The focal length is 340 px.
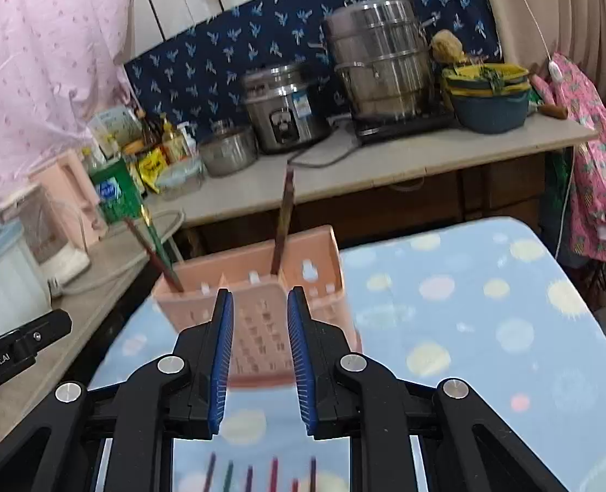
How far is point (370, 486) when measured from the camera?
0.154 feet

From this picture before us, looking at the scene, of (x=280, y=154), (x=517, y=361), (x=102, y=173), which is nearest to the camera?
(x=517, y=361)

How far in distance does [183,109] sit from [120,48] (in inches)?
15.36

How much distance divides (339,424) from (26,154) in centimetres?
102.4

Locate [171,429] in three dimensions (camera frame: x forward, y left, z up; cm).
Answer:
(6.4, 2.8, -4.2)

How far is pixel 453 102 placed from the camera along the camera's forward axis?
0.76 m

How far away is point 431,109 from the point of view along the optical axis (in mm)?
832

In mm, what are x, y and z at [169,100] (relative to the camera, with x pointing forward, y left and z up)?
(1210, 536, 591)

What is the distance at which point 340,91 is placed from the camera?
3.760 feet

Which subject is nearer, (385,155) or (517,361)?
(517,361)

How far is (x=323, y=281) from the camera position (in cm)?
35.8

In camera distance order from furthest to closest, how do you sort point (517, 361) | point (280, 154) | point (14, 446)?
1. point (280, 154)
2. point (517, 361)
3. point (14, 446)

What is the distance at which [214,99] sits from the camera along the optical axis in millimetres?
1200

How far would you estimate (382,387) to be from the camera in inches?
2.80

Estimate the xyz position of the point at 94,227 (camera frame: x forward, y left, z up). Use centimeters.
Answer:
(75.1, 53.4, 4.0)

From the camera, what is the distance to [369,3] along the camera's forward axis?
2.190 feet

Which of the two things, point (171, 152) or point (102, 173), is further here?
point (171, 152)

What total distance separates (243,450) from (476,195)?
0.80 m

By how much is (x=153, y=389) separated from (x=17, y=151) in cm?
97.2

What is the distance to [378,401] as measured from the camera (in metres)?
0.07

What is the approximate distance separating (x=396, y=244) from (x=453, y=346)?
0.733ft

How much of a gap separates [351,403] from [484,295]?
0.37m

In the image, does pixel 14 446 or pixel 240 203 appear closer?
pixel 14 446
